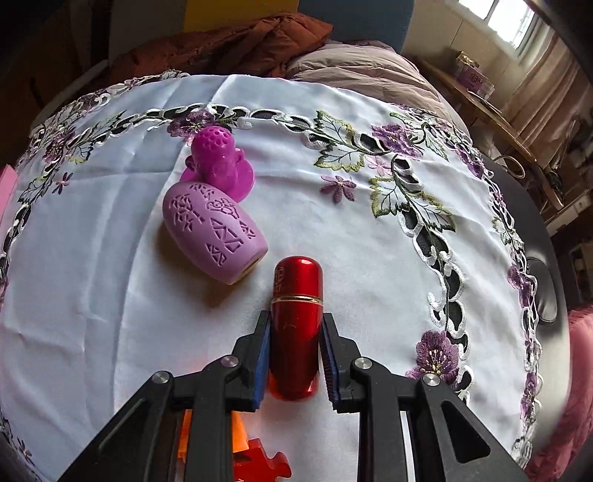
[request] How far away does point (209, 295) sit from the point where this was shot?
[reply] approximately 0.120 metres
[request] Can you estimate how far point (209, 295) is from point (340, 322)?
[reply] approximately 0.076 metres
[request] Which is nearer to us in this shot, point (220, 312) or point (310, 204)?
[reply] point (220, 312)
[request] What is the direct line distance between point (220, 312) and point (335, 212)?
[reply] approximately 0.102 metres
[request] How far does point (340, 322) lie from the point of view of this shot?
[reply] approximately 0.127 metres
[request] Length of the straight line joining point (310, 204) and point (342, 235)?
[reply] approximately 0.031 metres
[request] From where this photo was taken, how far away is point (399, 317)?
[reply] approximately 0.133 metres
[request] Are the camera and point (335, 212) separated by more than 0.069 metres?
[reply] yes
